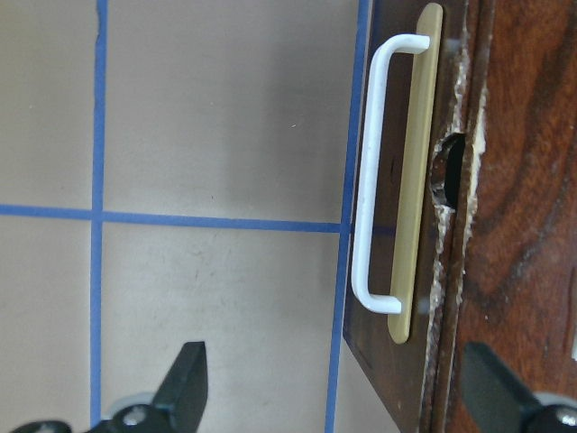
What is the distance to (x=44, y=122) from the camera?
0.382 m

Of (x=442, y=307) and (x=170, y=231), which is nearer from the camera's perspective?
(x=442, y=307)

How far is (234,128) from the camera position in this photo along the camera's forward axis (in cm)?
40.3

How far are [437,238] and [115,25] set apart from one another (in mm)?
335

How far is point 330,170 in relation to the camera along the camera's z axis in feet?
1.376

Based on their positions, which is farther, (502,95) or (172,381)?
(502,95)

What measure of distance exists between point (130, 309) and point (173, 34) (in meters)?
0.266

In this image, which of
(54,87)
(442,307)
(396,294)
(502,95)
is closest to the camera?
(502,95)

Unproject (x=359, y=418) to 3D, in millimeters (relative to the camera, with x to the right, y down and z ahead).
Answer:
(70, 222, 463)

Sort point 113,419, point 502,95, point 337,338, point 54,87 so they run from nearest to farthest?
point 113,419 → point 502,95 → point 54,87 → point 337,338

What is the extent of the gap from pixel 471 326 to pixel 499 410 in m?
0.123

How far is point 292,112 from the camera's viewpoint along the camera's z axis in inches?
16.03

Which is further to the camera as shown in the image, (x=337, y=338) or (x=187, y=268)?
(x=337, y=338)

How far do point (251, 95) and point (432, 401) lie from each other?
298mm

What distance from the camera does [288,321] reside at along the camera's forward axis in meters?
0.437

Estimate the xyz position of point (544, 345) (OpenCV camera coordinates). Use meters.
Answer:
(0.140, 0.074, 0.238)

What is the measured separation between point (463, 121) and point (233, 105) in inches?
9.35

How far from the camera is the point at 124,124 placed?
39.1 cm

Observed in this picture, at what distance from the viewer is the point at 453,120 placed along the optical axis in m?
0.225

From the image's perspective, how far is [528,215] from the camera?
8.81 inches

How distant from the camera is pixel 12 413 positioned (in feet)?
1.370

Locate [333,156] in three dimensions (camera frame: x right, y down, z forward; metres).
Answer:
(0.037, -0.059, 0.418)

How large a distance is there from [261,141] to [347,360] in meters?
0.247
